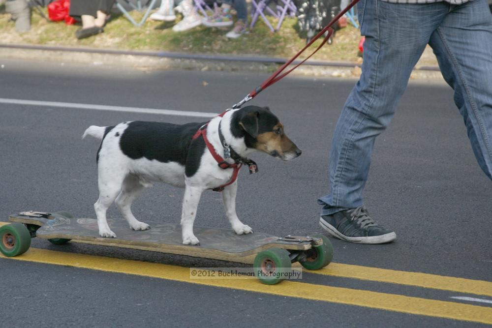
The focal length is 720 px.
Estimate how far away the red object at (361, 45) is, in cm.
1087.9
